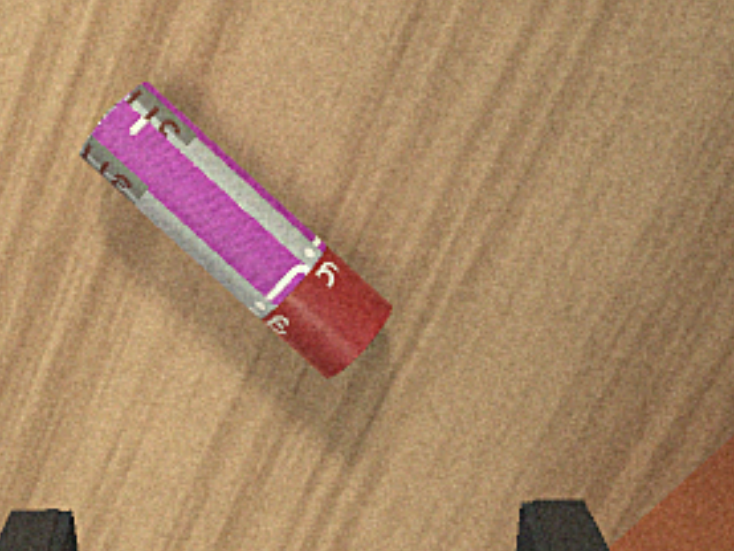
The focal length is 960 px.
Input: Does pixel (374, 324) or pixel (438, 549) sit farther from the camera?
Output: Pixel (438, 549)
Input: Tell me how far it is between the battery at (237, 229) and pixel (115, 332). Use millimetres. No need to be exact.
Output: About 49 mm
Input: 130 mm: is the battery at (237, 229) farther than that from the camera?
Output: Yes
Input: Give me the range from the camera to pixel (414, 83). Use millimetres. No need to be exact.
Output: About 200 mm
